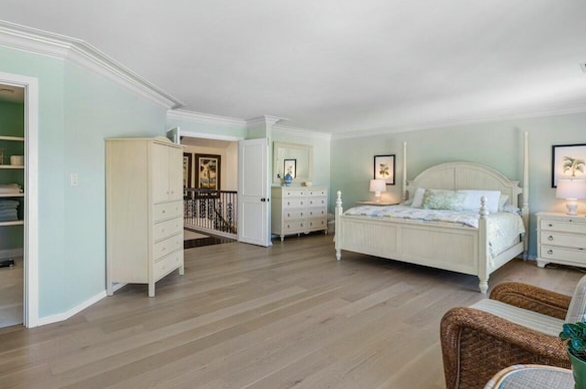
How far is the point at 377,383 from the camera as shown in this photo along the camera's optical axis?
1988 millimetres

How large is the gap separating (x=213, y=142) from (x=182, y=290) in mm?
6551

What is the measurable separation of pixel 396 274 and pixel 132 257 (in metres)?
3.16

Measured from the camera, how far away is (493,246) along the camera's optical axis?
3.78 m

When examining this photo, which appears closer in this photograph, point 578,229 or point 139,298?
point 139,298

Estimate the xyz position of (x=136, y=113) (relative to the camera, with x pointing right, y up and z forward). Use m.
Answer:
(-1.89, 0.98, 3.96)

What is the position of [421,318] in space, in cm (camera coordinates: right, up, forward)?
(113, -109, 293)

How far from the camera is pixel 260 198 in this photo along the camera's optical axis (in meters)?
5.94

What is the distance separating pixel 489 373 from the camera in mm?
1593

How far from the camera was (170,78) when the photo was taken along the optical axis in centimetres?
368

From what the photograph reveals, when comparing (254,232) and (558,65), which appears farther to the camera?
(254,232)

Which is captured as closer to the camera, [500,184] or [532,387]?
[532,387]

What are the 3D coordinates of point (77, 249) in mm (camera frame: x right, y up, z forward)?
(-1983, -503, 3014)

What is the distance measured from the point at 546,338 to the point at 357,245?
343 cm

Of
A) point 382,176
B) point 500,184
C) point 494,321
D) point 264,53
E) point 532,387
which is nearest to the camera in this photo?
point 532,387

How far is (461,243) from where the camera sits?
3841 mm

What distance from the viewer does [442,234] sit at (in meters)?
4.00

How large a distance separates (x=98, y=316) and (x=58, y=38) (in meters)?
2.36

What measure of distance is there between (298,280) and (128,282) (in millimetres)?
1869

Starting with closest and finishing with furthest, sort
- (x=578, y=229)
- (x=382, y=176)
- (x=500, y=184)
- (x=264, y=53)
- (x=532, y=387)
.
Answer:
(x=532, y=387) → (x=264, y=53) → (x=578, y=229) → (x=500, y=184) → (x=382, y=176)

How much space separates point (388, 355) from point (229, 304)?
1568 mm

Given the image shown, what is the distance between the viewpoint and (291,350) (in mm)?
2353

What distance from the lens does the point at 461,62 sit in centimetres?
318
